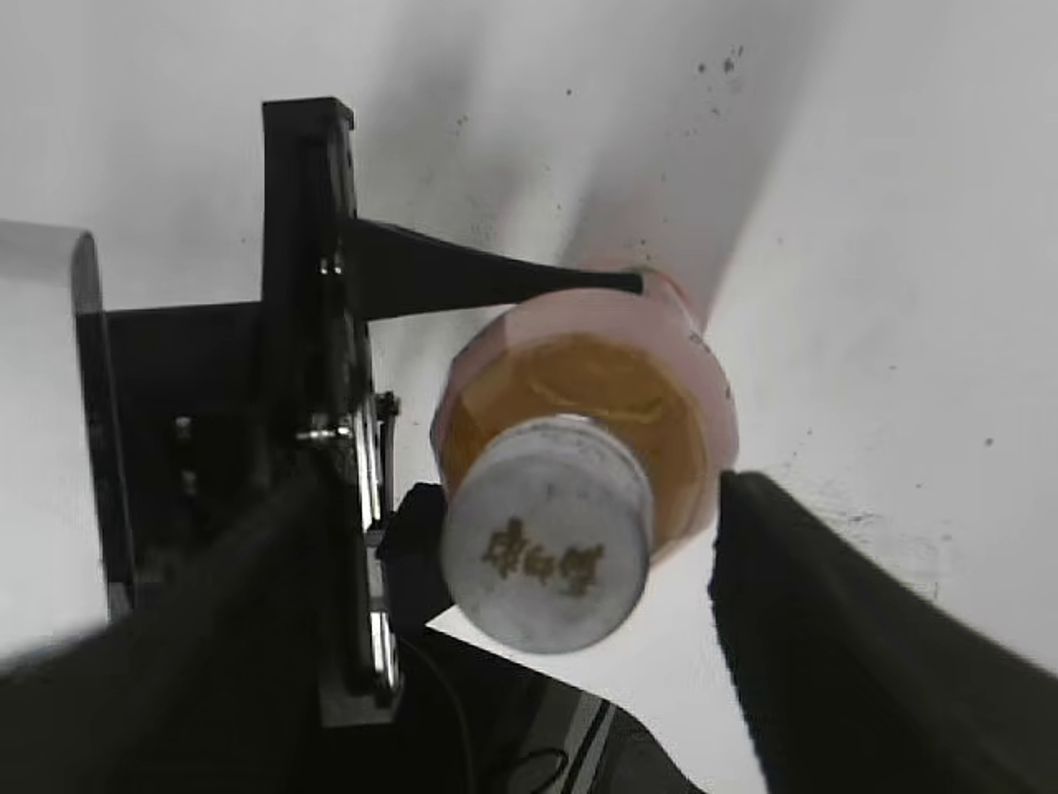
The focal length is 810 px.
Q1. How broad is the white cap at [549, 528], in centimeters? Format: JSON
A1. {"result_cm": 2.9}

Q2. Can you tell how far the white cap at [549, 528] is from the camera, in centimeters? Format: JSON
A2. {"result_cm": 11.2}

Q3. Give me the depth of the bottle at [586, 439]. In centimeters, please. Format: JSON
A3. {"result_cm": 12.1}

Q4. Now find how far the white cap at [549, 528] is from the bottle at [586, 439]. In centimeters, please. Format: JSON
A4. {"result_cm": 1.6}

